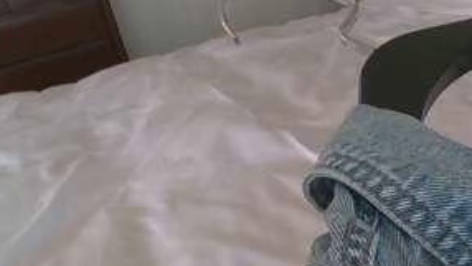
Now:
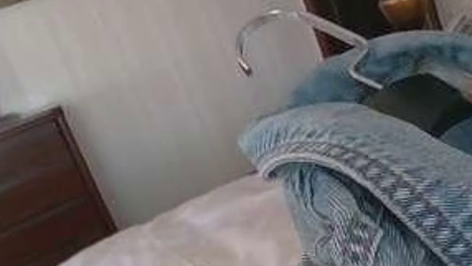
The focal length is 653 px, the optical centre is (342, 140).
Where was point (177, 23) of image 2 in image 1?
out of view
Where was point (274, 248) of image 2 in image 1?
[293, 81]
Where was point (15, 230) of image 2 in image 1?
[36, 62]
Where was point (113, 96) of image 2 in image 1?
out of view
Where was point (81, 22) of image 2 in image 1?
out of view
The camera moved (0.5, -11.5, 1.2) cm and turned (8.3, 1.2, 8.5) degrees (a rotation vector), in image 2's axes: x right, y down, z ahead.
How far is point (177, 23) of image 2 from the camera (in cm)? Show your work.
In image 1: out of view, so can't triangulate
Depth by eye ≈ 348.9 cm
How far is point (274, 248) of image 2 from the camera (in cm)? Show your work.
In image 1: (293, 81)
Lens distortion: small
With the camera's turn undone = (293, 81) rotated by (-8.3, -1.2, -8.5) degrees = (278, 184)
Parallax in y = 184 - 248 = -64 px
Pixels from centre = 184 - 140 = 44 px
Depth = (focal length * move down - pixels from centre * move ahead) / parallax = (653 * (-11.5) - 44 * 1.2) / (-64) = (-7509.5 - 52.8) / (-64) = -7562.3 / (-64) = 118.2 cm
